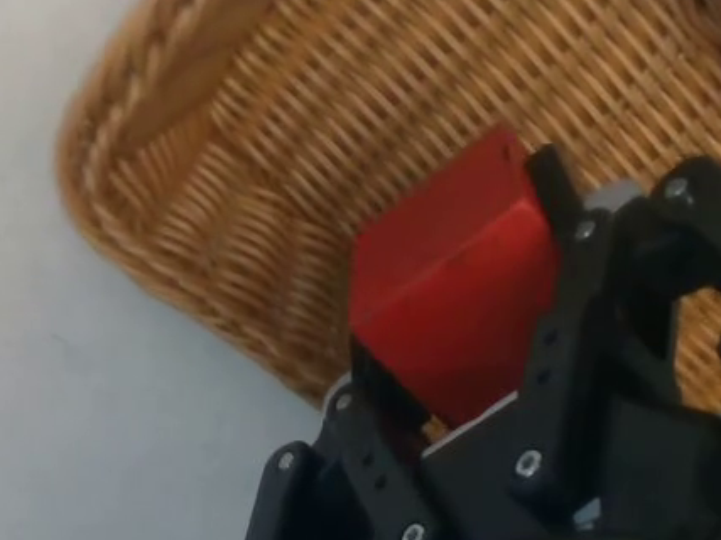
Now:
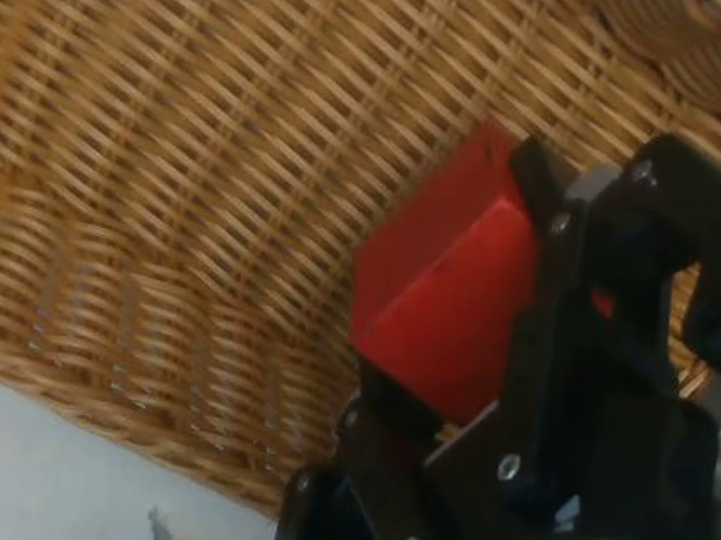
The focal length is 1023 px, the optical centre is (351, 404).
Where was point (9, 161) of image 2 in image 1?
[258, 166]
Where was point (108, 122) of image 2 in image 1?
[350, 145]
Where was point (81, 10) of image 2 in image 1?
[351, 53]
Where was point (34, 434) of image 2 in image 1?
[209, 391]
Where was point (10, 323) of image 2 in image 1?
[260, 308]
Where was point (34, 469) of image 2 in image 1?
[201, 421]
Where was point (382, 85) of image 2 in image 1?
[584, 143]
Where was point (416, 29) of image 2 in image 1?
[623, 102]
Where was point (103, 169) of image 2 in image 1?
[335, 182]
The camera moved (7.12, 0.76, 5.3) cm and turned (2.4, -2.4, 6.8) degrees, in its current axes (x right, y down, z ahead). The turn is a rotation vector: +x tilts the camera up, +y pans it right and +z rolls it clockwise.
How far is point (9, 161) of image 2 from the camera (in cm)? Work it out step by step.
Match in image 1: (258, 166)
Lens distortion: small
Corrected for the turn = (258, 166) rotated by (-2.4, 2.4, -6.8) degrees = (277, 221)
Disparity in x = 277 - 9 = 268 px
Pixels from centre = 277 - 351 = -74 px
Depth = (focal length × move right - pixels from centre × move ahead) / disparity = (1023 × 7.12 - (-74) × 5.3) / 268 = (7283.76 - (-392.2)) / 268 = 7675.96 / 268 = 28.6 cm
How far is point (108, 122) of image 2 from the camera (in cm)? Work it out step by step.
Match in image 1: (350, 145)
Lens distortion: small
Corrected for the turn = (350, 145) rotated by (-2.4, 2.4, -6.8) degrees = (365, 189)
Disparity in x = 365 - 108 = 257 px
Pixels from centre = 365 - 351 = 14 px
Depth = (focal length × move right - pixels from centre × move ahead) / disparity = (1023 × 7.12 - 14 × 5.3) / 257 = (7283.76 - 74.2) / 257 = 7209.56 / 257 = 28.1 cm
